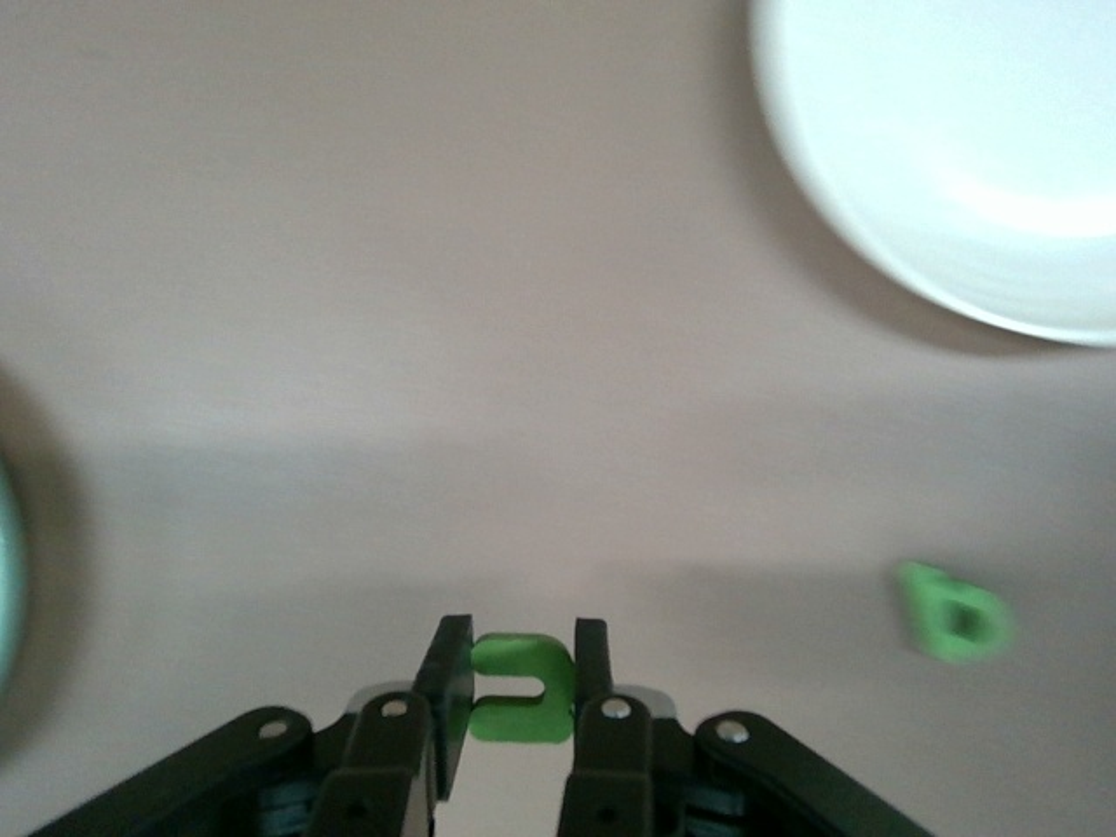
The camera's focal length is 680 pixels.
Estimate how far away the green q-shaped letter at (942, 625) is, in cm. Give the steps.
Actual size ≈ 2.7 cm
Endpoints: (930, 654), (964, 579)
Size in the image = √((964 − 930)² + (654 − 579)²) = 82 px
Depth = focal length × actual size / size in the image = 680 × 2.7 / 82 = 22.4 cm
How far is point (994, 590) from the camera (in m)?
0.226
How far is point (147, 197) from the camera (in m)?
0.257
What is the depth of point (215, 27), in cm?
25.5
